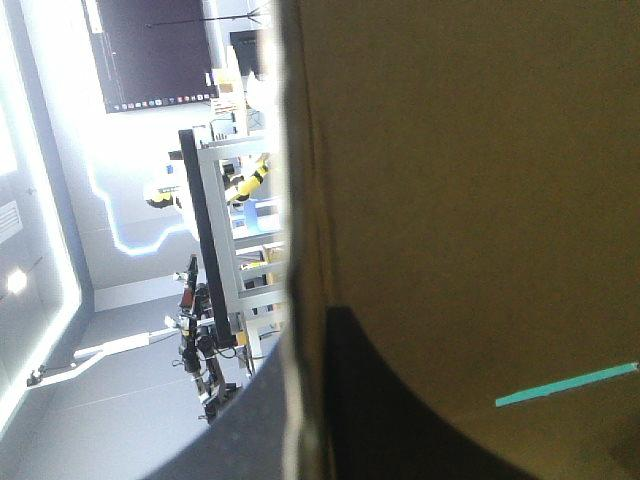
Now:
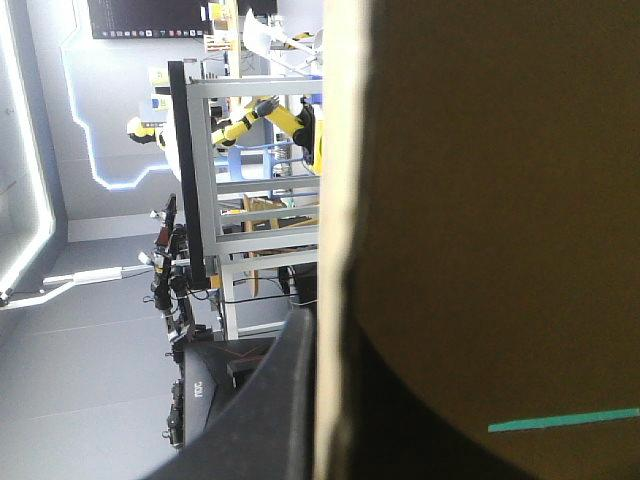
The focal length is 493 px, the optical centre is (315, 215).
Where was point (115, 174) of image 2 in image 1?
[136, 240]
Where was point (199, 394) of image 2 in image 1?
hidden
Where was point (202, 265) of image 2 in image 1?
[227, 322]
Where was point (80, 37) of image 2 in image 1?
[94, 113]
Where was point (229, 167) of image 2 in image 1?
[246, 221]
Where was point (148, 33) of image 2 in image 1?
[158, 102]
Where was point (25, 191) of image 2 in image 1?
[51, 266]
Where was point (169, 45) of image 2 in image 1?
[179, 111]
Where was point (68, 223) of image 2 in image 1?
[94, 293]
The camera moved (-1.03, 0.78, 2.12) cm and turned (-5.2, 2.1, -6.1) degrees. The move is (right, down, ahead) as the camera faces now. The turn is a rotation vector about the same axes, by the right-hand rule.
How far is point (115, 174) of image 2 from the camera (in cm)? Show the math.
Match in image 1: (136, 240)
Lens distortion: small
Corrected for the turn = (136, 240) rotated by (5.2, -2.1, 6.1) degrees = (116, 175)
Parallax in x = 116 − 115 = 1 px, too small to triangulate
Depth ≈ 598.2 cm
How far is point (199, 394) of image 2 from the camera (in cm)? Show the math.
Match in image 1: hidden, so can't triangulate
Depth ≈ 185.5 cm
